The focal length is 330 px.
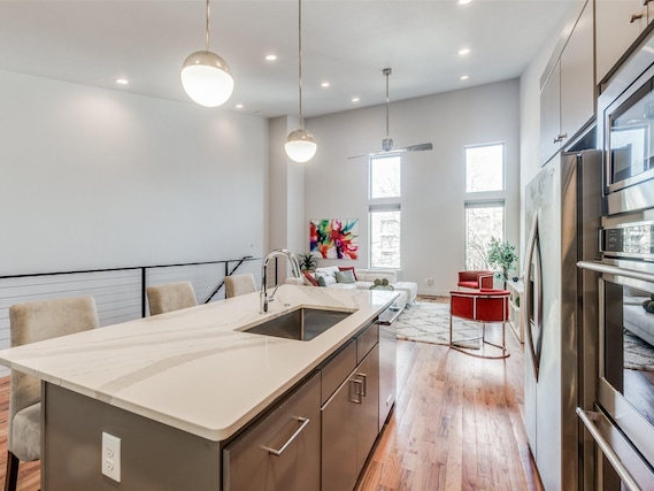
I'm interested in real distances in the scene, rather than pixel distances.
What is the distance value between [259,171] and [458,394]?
577 cm

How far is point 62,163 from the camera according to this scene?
4132 mm

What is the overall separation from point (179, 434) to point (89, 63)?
196 inches

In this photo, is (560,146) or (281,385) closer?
(281,385)

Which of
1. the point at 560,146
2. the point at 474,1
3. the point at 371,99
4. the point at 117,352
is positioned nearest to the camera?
the point at 117,352

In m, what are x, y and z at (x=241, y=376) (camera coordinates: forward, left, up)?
(1.00, 0.26, -0.40)

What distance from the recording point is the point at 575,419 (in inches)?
53.7

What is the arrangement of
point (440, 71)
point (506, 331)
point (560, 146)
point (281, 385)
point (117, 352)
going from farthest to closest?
point (440, 71) → point (506, 331) → point (560, 146) → point (117, 352) → point (281, 385)

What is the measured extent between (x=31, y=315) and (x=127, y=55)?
3.80m

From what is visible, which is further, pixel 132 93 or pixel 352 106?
pixel 352 106

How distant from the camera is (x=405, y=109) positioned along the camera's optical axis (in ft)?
23.9

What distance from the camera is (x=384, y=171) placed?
7.61 meters

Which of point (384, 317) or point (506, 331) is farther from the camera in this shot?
point (506, 331)

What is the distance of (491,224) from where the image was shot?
6.78m

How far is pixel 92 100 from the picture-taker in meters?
4.47

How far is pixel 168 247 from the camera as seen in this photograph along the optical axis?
532 cm

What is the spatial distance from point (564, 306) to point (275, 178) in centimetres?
665

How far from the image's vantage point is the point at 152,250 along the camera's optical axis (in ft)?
16.8

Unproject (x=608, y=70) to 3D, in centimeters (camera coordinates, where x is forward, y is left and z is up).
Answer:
(126, -105, 65)

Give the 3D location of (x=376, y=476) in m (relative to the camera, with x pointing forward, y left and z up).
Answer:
(1.85, -0.27, -1.29)

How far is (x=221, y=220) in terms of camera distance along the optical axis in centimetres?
624

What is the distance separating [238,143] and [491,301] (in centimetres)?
540

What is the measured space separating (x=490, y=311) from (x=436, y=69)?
4.11 meters
